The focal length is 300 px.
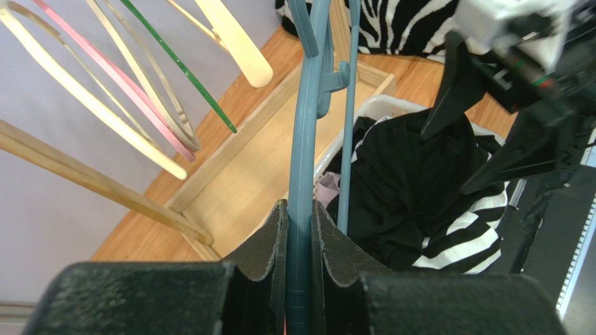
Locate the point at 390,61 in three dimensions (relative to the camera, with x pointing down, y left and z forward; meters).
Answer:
(-0.277, -0.224, 0.765)

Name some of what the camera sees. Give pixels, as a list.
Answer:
- bare blue-grey plastic hanger [301, 154]

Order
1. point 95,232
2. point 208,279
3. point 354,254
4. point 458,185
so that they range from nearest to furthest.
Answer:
1. point 208,279
2. point 354,254
3. point 458,185
4. point 95,232

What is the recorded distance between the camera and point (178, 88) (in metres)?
0.759

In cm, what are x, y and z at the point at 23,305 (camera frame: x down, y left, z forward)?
(29.8, 61.1, 65.9)

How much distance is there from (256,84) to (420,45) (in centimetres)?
55.9

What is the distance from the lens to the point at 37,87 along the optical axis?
53.7 cm

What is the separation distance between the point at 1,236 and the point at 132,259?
0.781 feet

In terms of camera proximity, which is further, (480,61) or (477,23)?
(480,61)

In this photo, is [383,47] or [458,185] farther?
[383,47]

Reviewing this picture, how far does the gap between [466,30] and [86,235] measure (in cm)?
84.9

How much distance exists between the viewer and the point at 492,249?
40.0 centimetres

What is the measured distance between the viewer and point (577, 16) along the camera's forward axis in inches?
9.17

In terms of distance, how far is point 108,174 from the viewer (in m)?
0.703

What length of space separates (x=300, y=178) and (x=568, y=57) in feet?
0.811

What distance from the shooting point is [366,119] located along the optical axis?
1.915 feet

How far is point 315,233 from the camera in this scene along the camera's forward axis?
102mm

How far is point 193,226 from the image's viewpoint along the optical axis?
61.0cm
